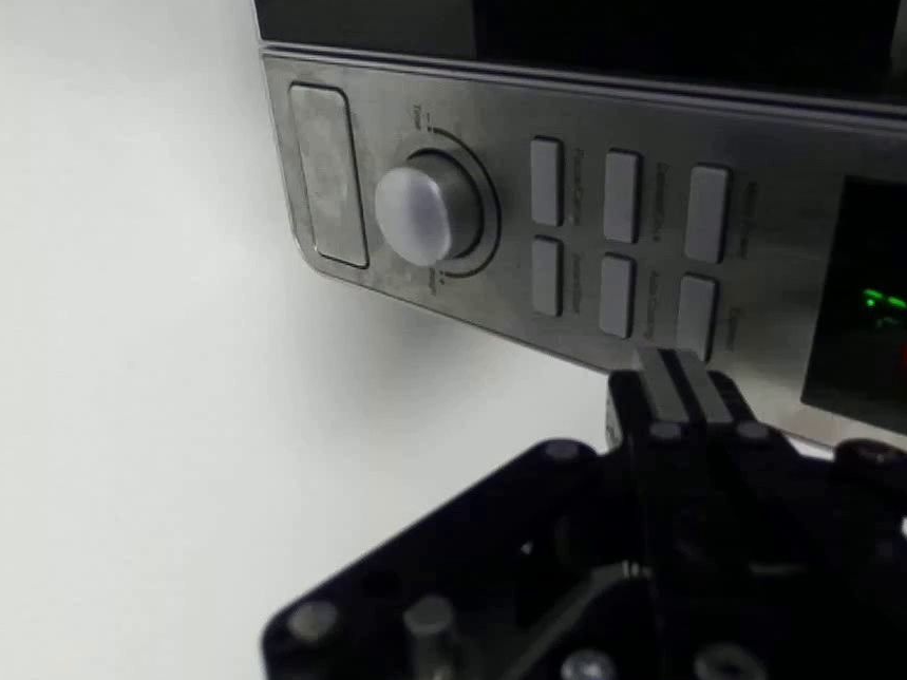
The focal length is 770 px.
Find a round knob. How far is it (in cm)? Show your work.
Pixel: (427, 201)
Opposite edges: (408, 159), (448, 257)
Apparent size = sqrt((448 - 408)^2 + (257 - 159)^2) = 106 px
Physical size ≈ 2.8 cm
Distance from the camera = focal length * physical size / apparent size = 770 * 2.8 / 106 = 20.3 cm
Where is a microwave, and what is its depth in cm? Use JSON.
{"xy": [812, 155], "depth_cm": 14.9}
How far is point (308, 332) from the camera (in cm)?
29.6
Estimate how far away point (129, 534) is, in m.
0.25
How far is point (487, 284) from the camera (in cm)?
21.9
